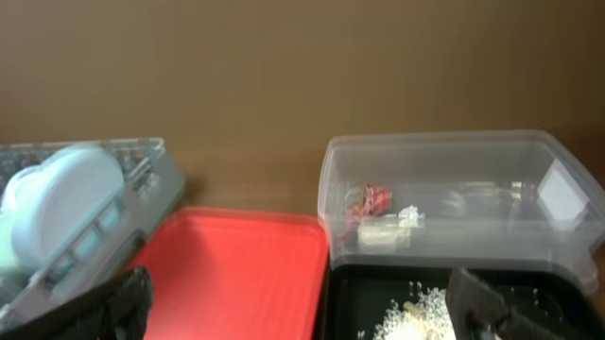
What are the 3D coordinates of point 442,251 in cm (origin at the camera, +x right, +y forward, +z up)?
(17.1, 36.4, -9.8)

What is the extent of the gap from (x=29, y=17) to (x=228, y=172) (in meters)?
0.501

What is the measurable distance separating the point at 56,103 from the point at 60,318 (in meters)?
0.882

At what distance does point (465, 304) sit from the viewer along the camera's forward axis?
0.085 m

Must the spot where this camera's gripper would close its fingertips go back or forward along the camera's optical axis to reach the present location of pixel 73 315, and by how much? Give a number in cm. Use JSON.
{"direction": "back", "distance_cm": 3.2}

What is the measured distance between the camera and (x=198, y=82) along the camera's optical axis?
2.112ft

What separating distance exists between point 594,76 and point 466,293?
0.676 metres

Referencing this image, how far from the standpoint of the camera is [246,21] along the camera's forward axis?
55.6 cm

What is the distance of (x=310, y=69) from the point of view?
23.37 inches

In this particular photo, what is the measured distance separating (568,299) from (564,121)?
1.346 feet

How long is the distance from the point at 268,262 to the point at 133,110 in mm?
509

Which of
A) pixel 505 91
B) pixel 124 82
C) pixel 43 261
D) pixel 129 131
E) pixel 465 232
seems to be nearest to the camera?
pixel 465 232

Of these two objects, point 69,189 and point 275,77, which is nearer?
point 69,189

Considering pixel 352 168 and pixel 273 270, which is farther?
pixel 352 168

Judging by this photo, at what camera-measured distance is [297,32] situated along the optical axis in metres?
0.555

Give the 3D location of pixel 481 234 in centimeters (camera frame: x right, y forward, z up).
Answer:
(19.9, 33.3, -7.1)

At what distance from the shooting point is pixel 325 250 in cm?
44.1

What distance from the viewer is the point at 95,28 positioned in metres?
0.604

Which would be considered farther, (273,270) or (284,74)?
(284,74)

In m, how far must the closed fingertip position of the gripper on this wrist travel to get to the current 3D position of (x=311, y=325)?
0.303

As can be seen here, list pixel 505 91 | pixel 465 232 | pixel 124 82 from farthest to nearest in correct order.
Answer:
pixel 124 82, pixel 505 91, pixel 465 232

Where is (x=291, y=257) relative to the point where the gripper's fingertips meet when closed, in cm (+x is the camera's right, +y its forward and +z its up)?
(-1.1, 35.5, -9.4)

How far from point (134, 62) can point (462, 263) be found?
0.692 m

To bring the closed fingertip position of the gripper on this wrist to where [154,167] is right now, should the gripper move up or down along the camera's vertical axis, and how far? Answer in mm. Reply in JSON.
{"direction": "up", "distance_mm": 38}

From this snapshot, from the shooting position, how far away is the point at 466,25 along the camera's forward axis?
511 millimetres

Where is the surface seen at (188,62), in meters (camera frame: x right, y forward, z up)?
(-0.225, 0.620, 0.217)

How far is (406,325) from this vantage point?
1.143 feet
